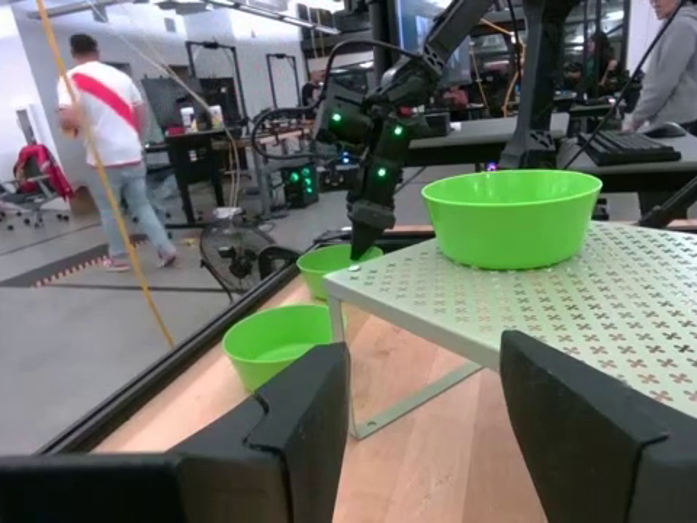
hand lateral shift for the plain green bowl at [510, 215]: Right: 6.9 cm.
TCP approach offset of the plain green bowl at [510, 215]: 17.7 cm.
